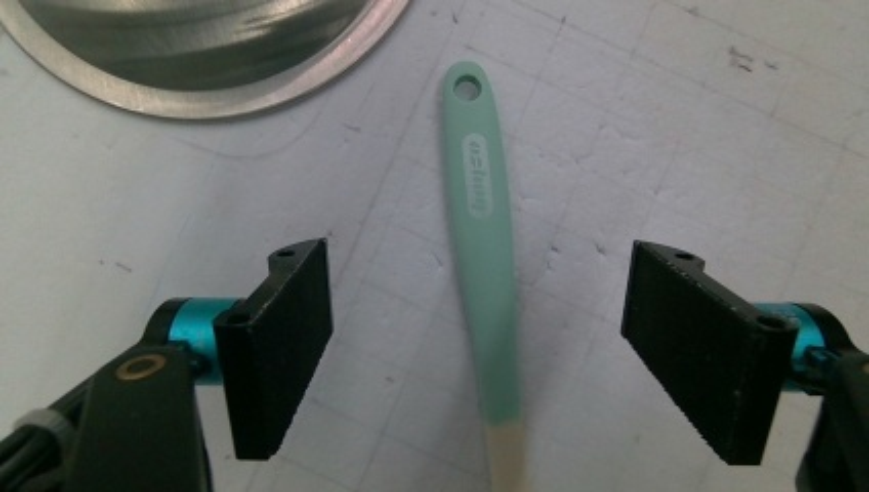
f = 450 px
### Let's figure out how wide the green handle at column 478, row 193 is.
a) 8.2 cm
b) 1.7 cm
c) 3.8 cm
b)

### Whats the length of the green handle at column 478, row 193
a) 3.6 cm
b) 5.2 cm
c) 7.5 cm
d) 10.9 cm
d)

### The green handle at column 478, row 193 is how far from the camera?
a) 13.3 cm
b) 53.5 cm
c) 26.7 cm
a)

